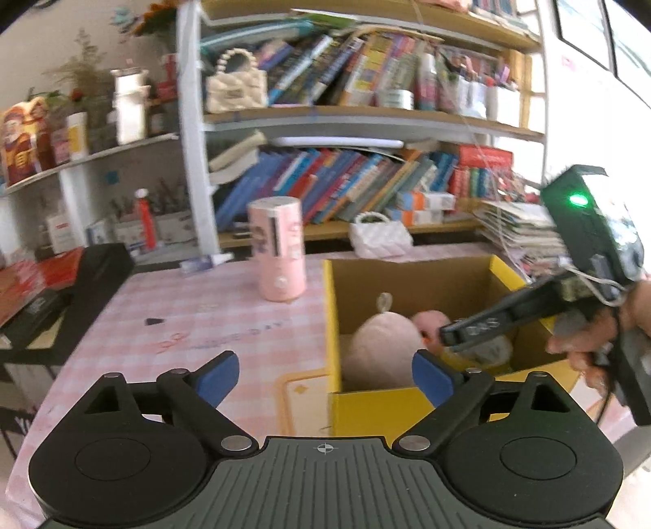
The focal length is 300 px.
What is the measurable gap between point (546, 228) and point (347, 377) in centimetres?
57.7

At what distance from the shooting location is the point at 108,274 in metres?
0.533

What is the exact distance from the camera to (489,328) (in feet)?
0.575

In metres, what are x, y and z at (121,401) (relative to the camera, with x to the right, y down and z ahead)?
(-0.058, 0.034, 0.067)

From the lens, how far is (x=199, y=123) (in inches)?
20.52

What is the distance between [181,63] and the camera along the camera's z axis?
444 millimetres

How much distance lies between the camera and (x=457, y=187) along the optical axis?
0.767 metres

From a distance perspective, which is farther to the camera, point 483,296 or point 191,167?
point 191,167

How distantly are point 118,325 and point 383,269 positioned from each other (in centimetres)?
45.8

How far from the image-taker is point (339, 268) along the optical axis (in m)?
0.376

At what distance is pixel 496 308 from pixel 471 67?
0.699 meters

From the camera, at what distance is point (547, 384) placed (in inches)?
2.82

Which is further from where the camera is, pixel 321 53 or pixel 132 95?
pixel 321 53

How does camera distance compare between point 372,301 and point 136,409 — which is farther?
point 372,301

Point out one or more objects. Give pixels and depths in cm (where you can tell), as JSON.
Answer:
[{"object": "pink cylinder", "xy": [280, 252], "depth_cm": 46.9}, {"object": "white quilted handbag", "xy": [380, 240], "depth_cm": 63.3}, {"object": "black case", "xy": [36, 314]}, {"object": "plush", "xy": [382, 350], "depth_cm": 25.6}]

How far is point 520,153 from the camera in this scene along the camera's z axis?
2.941 ft

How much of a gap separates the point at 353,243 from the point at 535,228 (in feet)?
1.369

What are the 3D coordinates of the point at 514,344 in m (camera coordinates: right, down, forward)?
(0.235, 0.080, 0.324)
